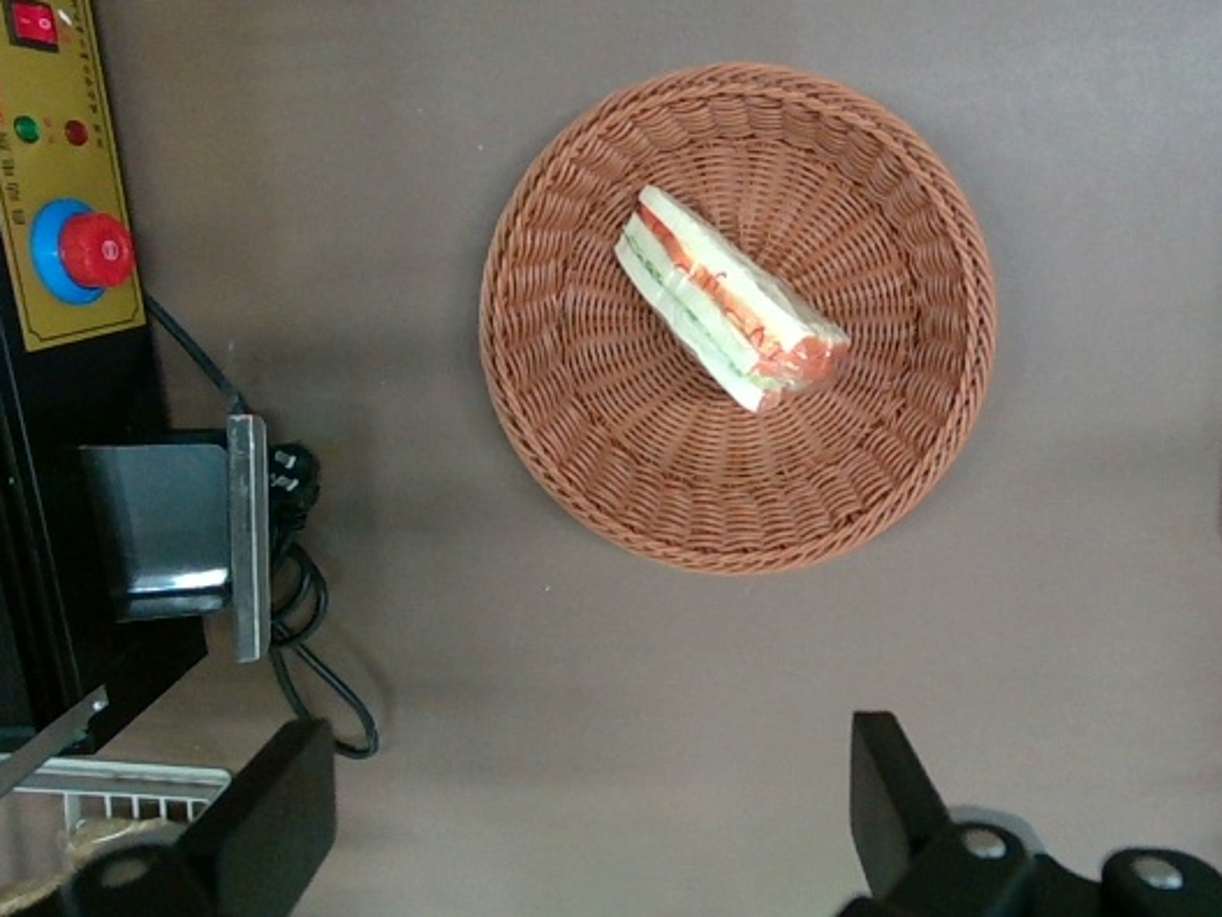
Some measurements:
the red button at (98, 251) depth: 50 cm.
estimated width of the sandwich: 6 cm.
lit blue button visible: False.
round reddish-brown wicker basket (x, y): (903, 457)
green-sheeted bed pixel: No green-sheeted bed in view.
